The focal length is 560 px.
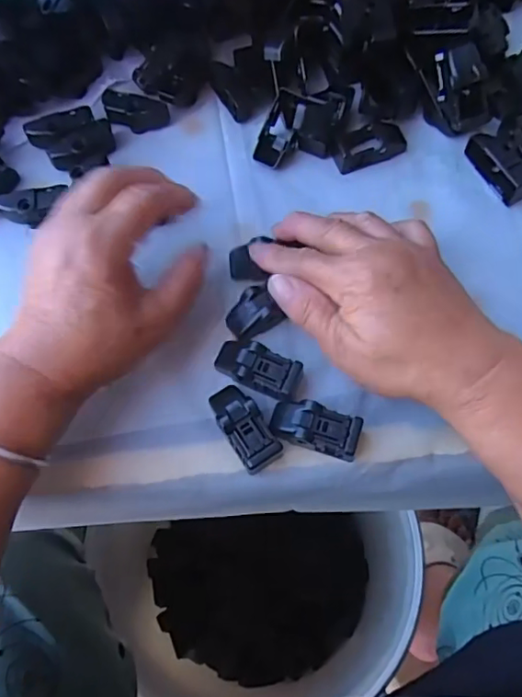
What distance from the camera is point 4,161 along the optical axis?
0.383 meters

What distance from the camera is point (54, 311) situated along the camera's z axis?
26.8 cm

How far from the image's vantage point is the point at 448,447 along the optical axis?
30.7 cm

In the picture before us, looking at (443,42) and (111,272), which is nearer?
(111,272)

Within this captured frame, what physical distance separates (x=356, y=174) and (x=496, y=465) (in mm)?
212

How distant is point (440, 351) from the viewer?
0.882 ft

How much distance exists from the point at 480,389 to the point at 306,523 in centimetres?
43.5

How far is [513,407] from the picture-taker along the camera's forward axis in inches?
10.32

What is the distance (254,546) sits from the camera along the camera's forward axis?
64.4 centimetres

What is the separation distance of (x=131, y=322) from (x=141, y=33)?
244 millimetres

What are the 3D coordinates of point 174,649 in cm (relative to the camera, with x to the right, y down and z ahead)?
(-9.1, 31.6, 58.4)

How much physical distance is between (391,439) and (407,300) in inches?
3.23

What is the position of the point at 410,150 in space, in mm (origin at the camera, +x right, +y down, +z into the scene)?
(103, -137, 384)

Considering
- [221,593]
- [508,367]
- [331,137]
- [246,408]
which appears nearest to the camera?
[508,367]

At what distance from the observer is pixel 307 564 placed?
2.104 feet

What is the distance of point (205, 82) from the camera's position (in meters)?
0.405

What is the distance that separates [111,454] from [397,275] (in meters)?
0.183

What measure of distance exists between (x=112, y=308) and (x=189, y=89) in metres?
0.208

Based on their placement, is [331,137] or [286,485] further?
[331,137]

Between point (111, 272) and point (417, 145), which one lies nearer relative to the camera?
point (111, 272)

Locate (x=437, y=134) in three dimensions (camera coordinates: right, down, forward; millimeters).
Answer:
(124, -149, 388)

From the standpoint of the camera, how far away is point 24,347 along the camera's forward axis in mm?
266

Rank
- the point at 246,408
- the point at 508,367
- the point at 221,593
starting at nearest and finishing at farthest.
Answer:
the point at 508,367 < the point at 246,408 < the point at 221,593
